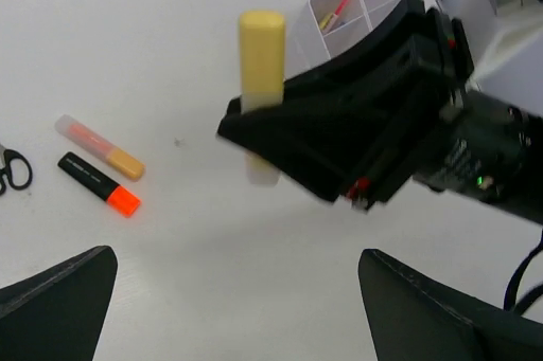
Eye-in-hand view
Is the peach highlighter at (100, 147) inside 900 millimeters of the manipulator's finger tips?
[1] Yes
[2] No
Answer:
1
